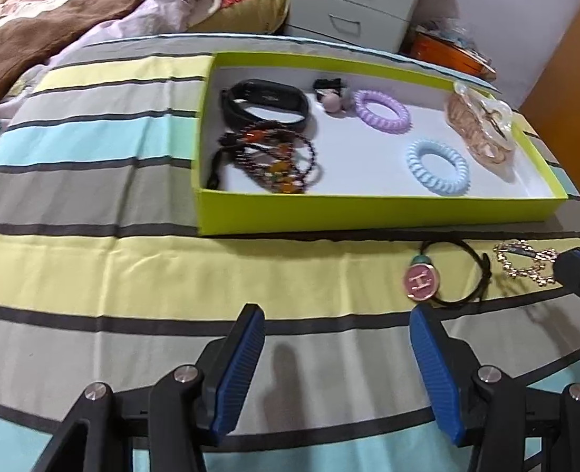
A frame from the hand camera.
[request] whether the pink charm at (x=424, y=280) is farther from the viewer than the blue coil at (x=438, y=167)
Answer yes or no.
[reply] No.
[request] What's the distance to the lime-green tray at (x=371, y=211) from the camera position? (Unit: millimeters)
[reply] Maybe 165 mm.
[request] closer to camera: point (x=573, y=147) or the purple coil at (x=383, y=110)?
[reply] The purple coil at (x=383, y=110), it seems.
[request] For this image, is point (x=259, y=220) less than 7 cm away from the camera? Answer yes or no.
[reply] No.
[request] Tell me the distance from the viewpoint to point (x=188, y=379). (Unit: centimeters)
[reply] 7.8 cm or so.
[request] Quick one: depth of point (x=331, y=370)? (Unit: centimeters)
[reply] The camera is 13.7 cm from point (x=331, y=370).
